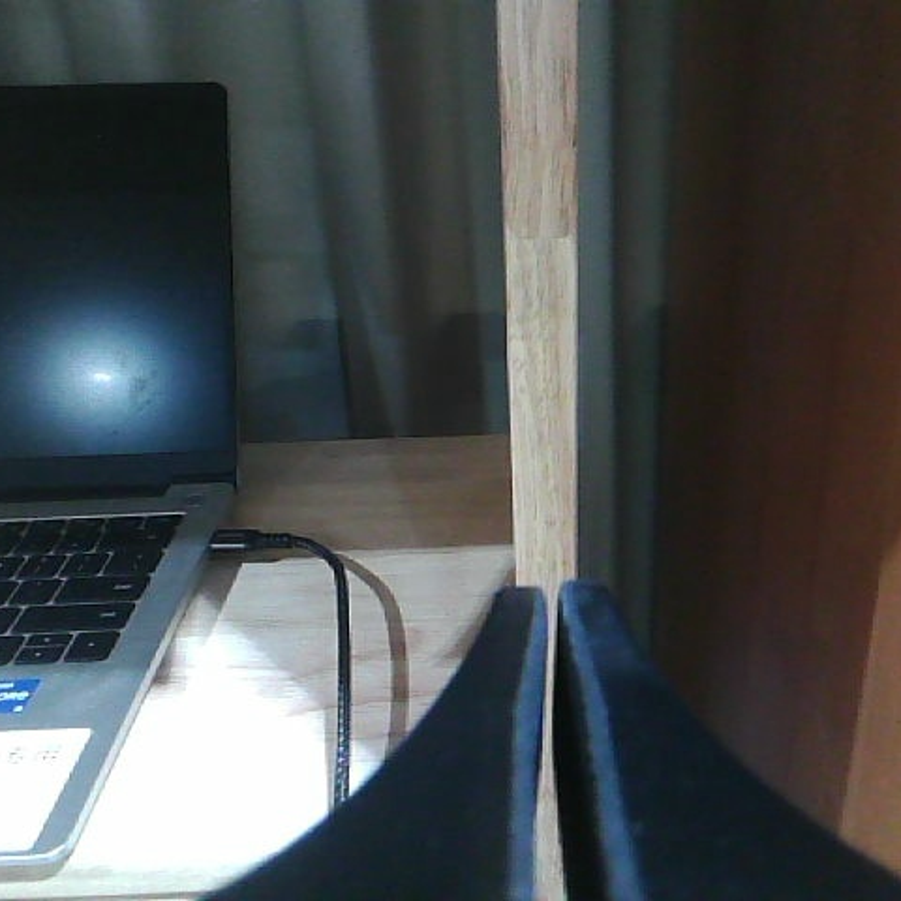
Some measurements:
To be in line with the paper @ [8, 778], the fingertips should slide 7.2 inches left.
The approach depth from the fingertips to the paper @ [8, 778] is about 6.2 inches.
